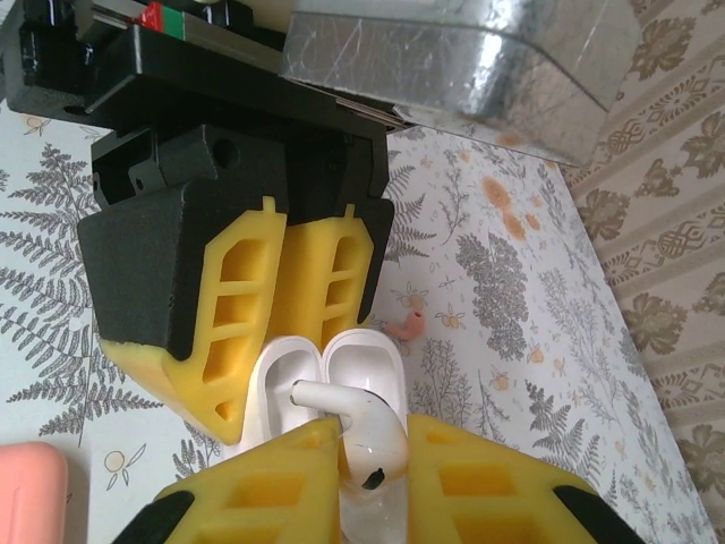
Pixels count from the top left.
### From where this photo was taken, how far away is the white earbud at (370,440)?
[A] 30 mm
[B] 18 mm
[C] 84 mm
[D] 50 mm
C

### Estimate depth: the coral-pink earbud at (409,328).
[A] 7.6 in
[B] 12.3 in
B

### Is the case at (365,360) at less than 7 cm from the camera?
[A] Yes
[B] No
B

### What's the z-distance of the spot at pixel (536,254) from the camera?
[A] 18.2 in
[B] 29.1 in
A

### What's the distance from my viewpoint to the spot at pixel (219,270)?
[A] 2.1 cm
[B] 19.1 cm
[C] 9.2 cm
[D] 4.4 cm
C

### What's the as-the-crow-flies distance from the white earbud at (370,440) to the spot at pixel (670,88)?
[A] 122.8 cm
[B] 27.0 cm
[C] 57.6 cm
C

